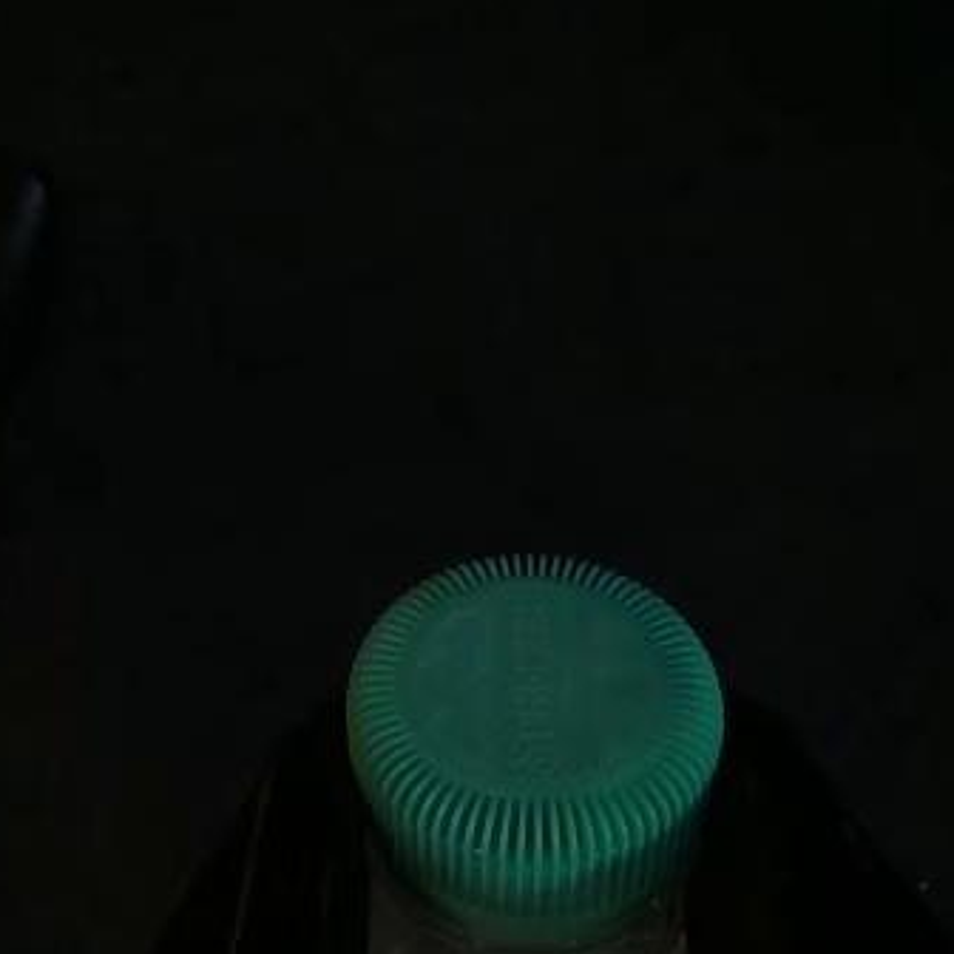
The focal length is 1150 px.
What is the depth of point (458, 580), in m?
0.102
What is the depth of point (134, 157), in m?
0.523
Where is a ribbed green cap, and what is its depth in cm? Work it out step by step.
Pixel: (532, 739)
Endpoints: (350, 755), (719, 755)
Size in the image = 719 - 350 = 369 px
True size ≈ 2.7 cm
Depth = focal length * true size / size in the image = 1150 * 2.7 / 369 = 8.4 cm
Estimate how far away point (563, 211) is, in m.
0.561
